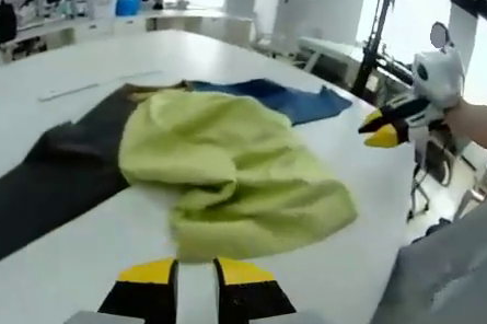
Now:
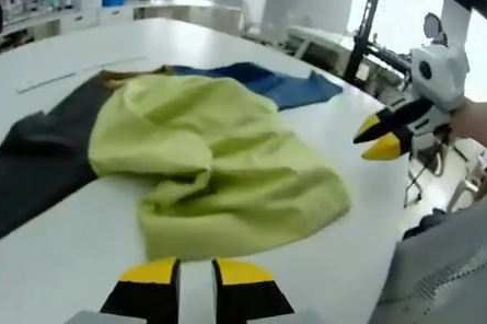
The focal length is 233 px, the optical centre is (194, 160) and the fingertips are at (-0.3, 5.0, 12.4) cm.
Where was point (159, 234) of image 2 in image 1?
[189, 238]
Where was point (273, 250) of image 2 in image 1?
[286, 253]
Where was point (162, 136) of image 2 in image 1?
[188, 149]
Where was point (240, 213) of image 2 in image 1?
[260, 220]
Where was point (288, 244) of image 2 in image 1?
[300, 248]
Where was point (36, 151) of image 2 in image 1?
[66, 159]
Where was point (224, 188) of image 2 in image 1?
[246, 197]
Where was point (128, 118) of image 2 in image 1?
[155, 131]
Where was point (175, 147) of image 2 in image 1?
[202, 159]
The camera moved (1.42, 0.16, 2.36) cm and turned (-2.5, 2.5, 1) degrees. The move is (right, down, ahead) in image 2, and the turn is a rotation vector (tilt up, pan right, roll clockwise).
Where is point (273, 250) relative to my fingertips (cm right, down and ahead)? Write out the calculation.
Match in image 1: (286, 253)
Lens distortion: too large to triangulate
Depth: about 16.5 cm
Right of the camera: about 6.1 cm
Down from the camera: about 7.0 cm
Offset = (right, down, depth) - fingertips = (6.1, 7.0, 16.5) - (-0.3, 5.0, 12.4) = (6.4, 2.0, 4.1) cm
Between the fingers? no
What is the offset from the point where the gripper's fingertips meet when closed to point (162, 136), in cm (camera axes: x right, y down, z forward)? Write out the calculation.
Match in image 1: (188, 149)
Lens distortion: small
Without the rotation = (188, 149) rotated by (2.5, -2.5, -1) degrees = (177, 139)
Parallax in x = 177 - 162 = 15 px
Pixels from centre = 177 - 194 = -17 px
Depth = (focal length * move right - pixels from centre * move ahead) / parallax = (233 * 1.42 - (-17) * 2.36) / 15 = (330.86 - (-40.12)) / 15 = 370.98 / 15 = 24.7 cm
Right of the camera = (x - centre x) * depth / focal length = (162 - 194) * 24.7 / 233 = -3.4 cm
Down from the camera = (y - centre y) * depth / focal length = (136 - 160) * 24.7 / 233 = -2.5 cm
Offset = (right, down, depth) - fingertips = (-3.4, -2.5, 24.7) - (-0.3, 5.0, 12.4) = (-3.1, -7.5, 12.3) cm
Between the fingers? no
